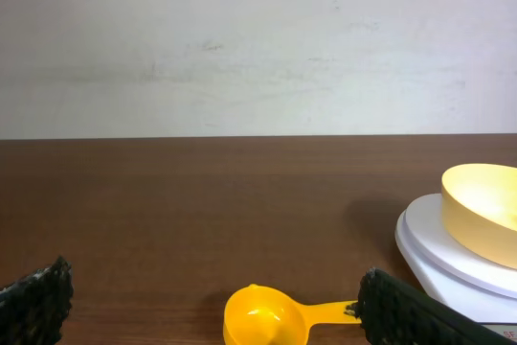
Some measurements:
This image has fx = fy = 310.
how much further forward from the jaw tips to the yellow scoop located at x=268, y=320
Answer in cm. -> 10.7cm.
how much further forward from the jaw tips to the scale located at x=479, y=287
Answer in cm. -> 12.3cm.
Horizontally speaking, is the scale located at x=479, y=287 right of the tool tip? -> Yes.
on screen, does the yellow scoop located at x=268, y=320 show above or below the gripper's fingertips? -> Below.
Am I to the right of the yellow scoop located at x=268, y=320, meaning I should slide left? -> No.
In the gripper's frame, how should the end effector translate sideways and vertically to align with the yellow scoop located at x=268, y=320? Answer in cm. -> 4.0cm to the right and 15.2cm down.
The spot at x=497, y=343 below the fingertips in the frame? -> Yes.
